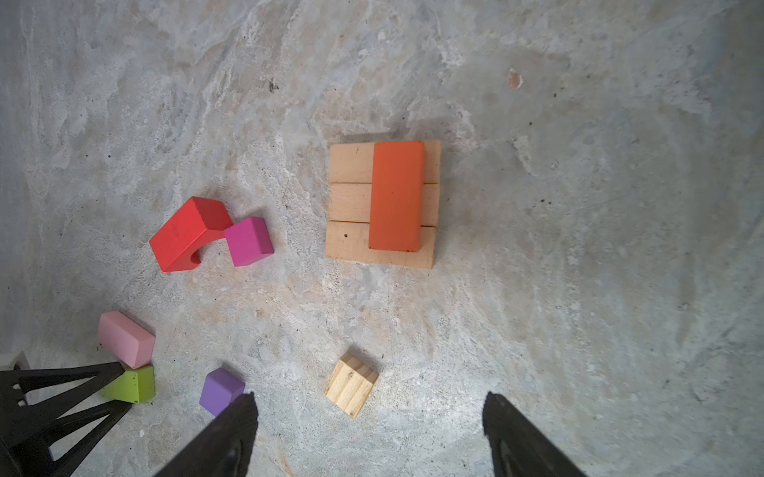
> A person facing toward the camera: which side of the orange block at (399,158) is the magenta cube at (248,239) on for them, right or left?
Right.
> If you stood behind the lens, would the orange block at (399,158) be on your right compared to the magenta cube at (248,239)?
Yes.
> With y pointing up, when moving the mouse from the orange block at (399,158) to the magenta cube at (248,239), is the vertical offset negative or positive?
Negative.
